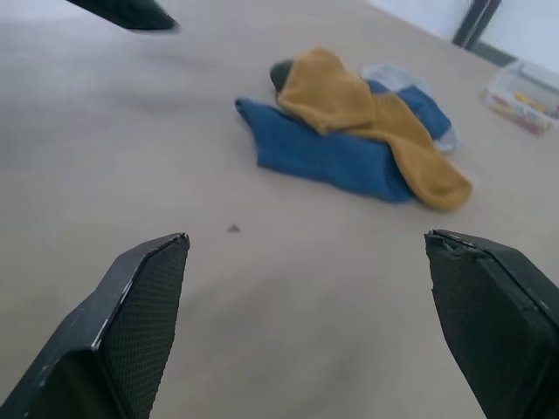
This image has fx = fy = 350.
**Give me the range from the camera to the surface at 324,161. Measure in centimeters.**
28.7cm.

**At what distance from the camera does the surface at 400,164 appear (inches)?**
11.5in.

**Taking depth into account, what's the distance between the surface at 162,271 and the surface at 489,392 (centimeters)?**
7.4cm.

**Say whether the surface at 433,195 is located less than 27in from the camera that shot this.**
Yes.

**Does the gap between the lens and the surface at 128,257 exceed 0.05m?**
Yes.

